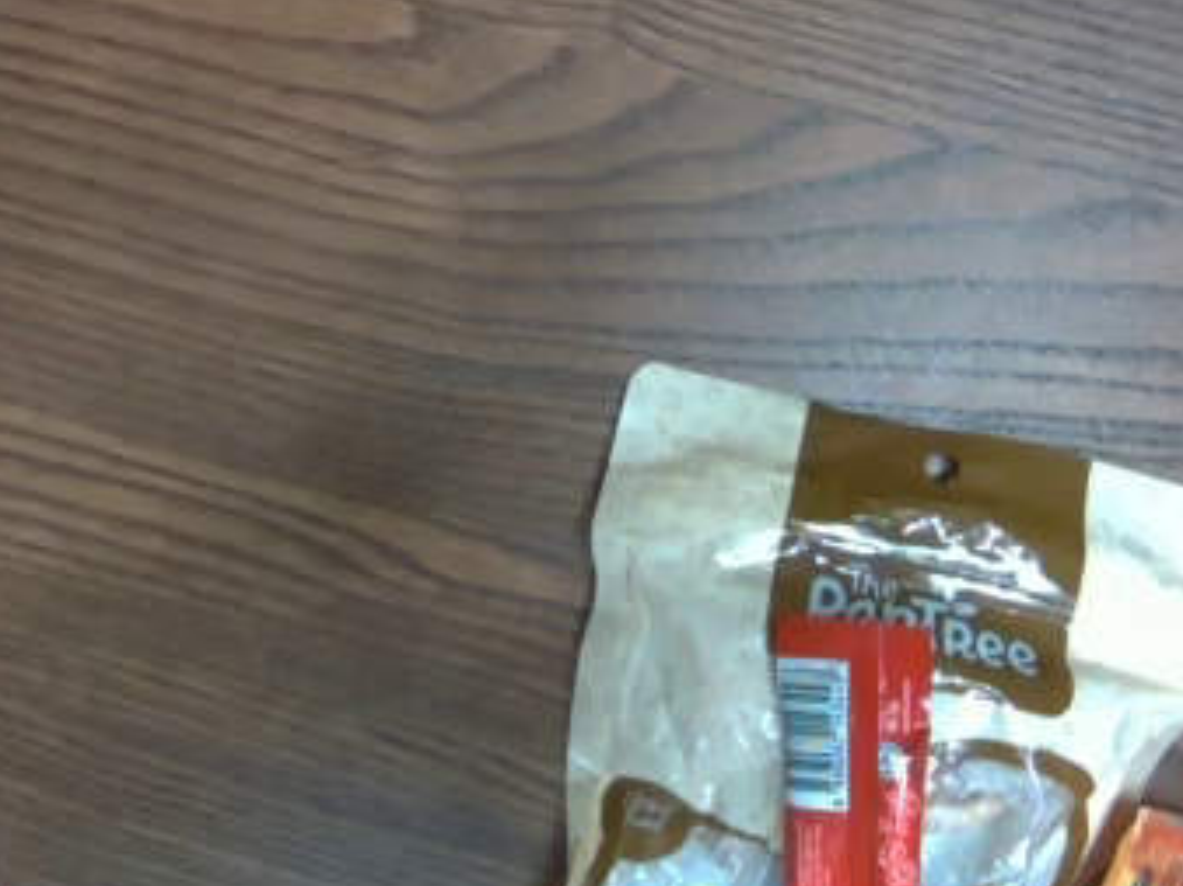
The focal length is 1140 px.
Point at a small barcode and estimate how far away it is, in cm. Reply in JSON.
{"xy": [817, 681], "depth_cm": 24.9}
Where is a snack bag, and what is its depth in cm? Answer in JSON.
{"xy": [792, 506], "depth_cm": 26.5}
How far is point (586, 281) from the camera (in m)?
0.280
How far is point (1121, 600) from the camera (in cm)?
26.2
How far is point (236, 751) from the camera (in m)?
0.294
